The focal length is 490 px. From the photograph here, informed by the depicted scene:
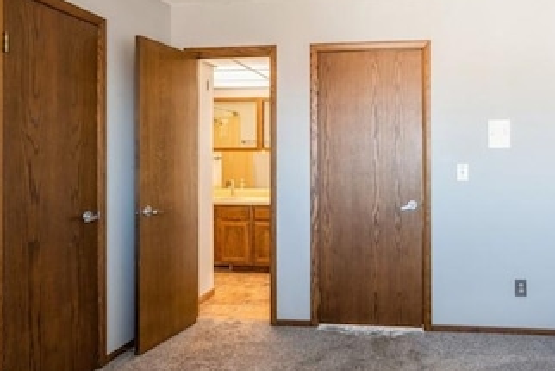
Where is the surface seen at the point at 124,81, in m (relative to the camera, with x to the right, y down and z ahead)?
(-0.97, -0.70, 3.40)

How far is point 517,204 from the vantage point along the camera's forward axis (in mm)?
3177

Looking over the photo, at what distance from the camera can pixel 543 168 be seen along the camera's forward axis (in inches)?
122

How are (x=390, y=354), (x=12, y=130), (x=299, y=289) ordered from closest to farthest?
(x=12, y=130) → (x=390, y=354) → (x=299, y=289)

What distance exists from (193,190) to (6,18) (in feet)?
5.76

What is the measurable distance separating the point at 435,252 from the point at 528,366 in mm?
944

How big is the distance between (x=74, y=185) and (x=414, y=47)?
2348mm

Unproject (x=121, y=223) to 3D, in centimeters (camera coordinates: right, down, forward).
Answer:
(-97, 23, 342)

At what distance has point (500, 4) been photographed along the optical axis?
3.12 m

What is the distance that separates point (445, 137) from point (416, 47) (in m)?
0.69

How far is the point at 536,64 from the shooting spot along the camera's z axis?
10.1ft

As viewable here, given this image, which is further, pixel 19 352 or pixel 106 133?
pixel 106 133

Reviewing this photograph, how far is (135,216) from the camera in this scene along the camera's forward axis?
11.6ft

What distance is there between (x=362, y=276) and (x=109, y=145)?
1930 mm

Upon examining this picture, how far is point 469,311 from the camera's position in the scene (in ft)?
11.0

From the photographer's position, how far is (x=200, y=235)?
4.43m

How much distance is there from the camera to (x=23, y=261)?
2680 mm

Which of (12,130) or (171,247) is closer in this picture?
(12,130)

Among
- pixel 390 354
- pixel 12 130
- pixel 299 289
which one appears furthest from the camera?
pixel 299 289

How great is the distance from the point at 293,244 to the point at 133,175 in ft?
3.96

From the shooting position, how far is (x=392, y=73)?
342 centimetres

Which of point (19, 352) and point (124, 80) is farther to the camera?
point (124, 80)

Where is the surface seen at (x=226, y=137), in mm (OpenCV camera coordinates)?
(-598, -639, 6425)
